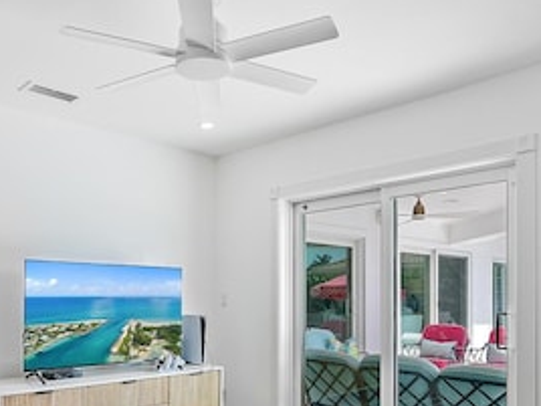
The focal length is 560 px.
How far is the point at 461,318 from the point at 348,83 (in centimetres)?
170

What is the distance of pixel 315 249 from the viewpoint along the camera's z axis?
463cm

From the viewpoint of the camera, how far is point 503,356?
347 cm

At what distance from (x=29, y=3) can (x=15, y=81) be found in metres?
0.98

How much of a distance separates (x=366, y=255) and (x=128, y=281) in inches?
70.3

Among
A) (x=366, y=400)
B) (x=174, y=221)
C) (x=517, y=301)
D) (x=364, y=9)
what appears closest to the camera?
(x=364, y=9)

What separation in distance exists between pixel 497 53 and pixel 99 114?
2.53m

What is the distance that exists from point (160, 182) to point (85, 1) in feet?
7.51

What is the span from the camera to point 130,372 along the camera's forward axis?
3.90 m

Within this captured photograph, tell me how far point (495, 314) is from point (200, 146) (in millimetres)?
2684

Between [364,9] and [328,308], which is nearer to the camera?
[364,9]

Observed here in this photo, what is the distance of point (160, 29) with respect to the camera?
2.83 metres

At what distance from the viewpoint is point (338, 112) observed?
4100 millimetres

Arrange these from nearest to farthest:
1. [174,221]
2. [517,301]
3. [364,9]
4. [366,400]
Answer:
1. [364,9]
2. [517,301]
3. [366,400]
4. [174,221]

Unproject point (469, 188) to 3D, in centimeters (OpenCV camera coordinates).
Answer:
(124, -6, 372)

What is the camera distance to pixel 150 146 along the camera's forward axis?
4.70 m

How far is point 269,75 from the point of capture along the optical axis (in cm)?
269

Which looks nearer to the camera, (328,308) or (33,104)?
(33,104)

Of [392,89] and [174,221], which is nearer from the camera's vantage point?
[392,89]

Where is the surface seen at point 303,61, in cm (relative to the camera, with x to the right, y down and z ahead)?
(16, -74, 325)

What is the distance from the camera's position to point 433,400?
12.0ft

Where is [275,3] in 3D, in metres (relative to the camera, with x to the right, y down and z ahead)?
(0.01, -0.85, 2.63)

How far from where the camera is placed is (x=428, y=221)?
3.98 meters
